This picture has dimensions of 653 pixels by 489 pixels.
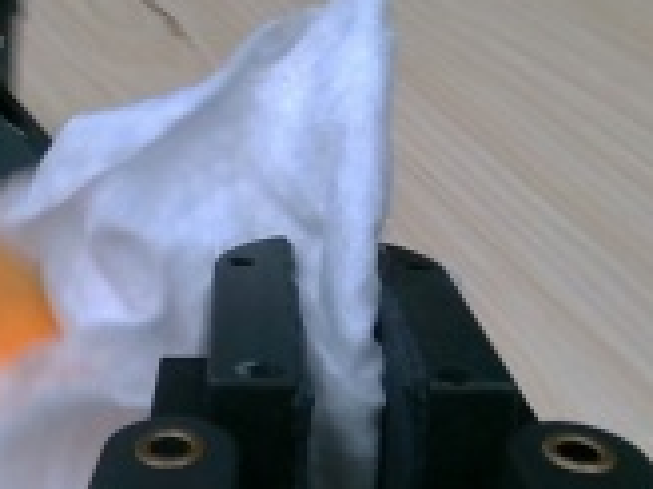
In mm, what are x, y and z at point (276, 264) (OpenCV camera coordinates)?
(-6, 2, 96)

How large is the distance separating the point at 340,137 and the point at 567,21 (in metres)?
0.272

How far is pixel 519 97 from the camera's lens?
1.052 feet

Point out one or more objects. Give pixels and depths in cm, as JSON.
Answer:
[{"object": "white wipe", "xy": [228, 192], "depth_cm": 11.4}]

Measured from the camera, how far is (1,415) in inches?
3.51

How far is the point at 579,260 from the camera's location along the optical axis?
0.861ft

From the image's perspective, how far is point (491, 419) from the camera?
75 millimetres

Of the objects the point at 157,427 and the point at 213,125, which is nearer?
the point at 157,427

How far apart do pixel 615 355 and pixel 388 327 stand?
16.3cm

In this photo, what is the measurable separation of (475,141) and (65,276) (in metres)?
0.217

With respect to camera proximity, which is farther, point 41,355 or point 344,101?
point 344,101

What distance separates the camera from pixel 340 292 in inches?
3.80

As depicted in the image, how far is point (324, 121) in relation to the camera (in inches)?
4.59

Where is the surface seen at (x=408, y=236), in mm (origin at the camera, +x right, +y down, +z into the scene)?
(24, -2, 268)

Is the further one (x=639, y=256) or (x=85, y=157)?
(x=639, y=256)

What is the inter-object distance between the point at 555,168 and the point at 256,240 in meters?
0.207

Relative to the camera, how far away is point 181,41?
0.346 metres

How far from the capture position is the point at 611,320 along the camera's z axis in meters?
0.246
